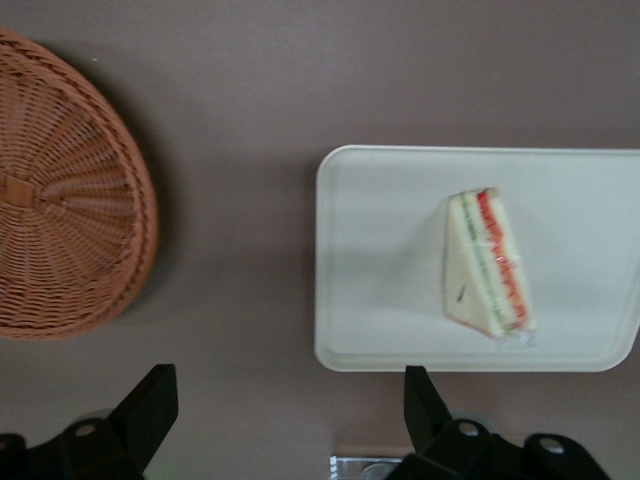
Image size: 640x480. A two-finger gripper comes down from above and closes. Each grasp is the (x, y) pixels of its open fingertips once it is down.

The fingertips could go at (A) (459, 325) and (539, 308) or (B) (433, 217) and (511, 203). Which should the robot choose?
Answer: A

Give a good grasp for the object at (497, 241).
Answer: [[448, 290], [543, 275]]

